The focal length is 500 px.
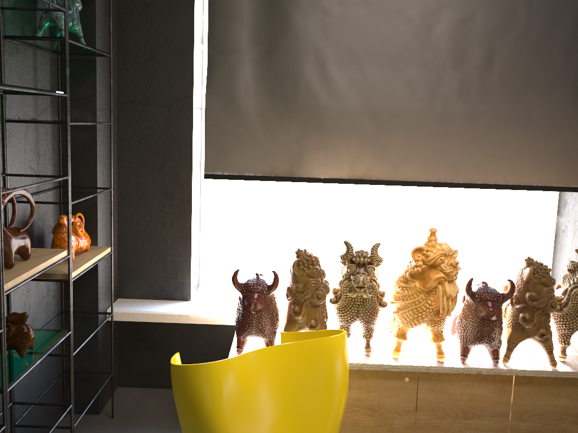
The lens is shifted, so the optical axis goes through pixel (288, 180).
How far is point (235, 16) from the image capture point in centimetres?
280

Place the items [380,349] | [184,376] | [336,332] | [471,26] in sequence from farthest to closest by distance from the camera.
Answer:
[471,26], [380,349], [336,332], [184,376]

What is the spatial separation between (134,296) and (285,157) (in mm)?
1231

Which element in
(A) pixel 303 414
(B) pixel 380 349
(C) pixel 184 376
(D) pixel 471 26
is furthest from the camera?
(D) pixel 471 26

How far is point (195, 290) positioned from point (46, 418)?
1.01 metres

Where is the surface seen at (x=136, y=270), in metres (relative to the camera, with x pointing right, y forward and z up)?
(-0.91, 2.97, -0.54)

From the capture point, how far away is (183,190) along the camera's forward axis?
2.91 m

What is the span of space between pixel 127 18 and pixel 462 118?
197 cm

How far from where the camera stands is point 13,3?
2101mm

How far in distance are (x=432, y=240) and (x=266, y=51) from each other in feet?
4.51

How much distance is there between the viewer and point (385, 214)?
320 centimetres

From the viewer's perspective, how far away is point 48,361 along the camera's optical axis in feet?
8.31

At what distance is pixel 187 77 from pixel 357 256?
1401 mm

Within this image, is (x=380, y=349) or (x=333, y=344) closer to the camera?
(x=333, y=344)

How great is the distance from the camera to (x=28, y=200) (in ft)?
6.35

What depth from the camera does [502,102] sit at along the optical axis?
9.30 ft

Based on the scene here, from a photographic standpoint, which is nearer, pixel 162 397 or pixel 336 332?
pixel 336 332

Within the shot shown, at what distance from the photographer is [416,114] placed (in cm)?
284

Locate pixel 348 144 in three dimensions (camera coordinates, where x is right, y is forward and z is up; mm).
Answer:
(341, 2859, 205)

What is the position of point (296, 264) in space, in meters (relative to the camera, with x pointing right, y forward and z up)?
(0.03, 2.28, -0.38)

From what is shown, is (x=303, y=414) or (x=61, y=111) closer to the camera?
(x=303, y=414)

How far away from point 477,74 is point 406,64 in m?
0.41

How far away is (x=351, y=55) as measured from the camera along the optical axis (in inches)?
111
